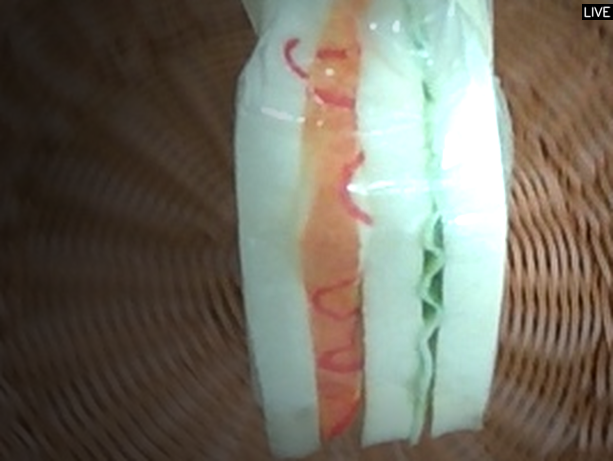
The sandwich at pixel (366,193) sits 5.9 inches from the camera.
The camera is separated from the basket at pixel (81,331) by 12.2 inches.
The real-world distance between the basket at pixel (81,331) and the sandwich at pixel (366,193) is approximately 7.4 inches.
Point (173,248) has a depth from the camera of 12.7 inches.
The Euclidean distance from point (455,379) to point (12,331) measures 7.5 inches.
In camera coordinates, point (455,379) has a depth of 6.7 inches.
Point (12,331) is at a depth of 12.1 inches.
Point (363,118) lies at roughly 5.7 inches from the camera.
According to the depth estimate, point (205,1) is 13.3 inches from the camera.
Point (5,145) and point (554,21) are 8.0 inches apart.
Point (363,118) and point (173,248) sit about 7.4 inches from each other.
